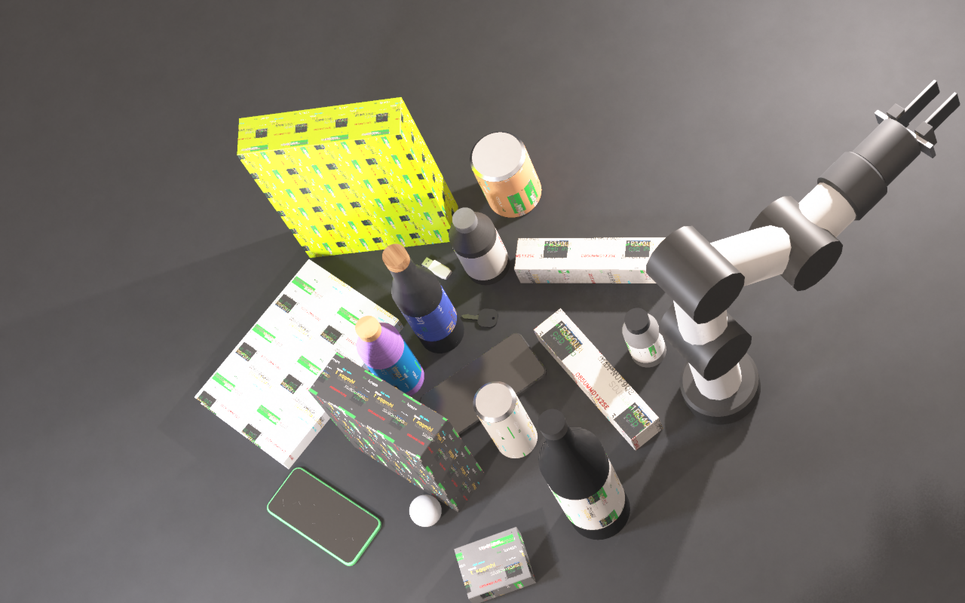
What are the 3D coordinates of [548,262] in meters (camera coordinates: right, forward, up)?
(0.085, 2.395, 0.050)

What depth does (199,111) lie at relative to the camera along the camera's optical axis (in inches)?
105.28

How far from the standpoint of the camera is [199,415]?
2.466 metres

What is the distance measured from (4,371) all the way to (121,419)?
199mm

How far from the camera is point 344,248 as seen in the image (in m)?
2.503

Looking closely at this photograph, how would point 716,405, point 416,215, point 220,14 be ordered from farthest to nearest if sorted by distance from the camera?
point 220,14
point 416,215
point 716,405

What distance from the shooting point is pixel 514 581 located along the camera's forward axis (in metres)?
2.240

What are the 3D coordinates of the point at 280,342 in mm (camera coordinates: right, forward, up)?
(-267, 2456, -54)

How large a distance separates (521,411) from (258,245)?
20.16 inches

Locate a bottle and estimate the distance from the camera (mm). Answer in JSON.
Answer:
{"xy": [423, 301], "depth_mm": 2294}

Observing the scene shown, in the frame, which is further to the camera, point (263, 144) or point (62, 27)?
point (62, 27)

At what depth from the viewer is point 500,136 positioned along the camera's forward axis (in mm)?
2410

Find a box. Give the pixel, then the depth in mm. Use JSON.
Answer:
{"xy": [584, 260], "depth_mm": 2384}

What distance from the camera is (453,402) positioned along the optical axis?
7.807ft

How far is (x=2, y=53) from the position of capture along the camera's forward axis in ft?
9.198

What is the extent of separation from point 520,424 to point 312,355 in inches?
13.03

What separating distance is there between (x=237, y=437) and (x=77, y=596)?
28.7 cm

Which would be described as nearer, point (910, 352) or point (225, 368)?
point (910, 352)

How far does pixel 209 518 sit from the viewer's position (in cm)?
240.0
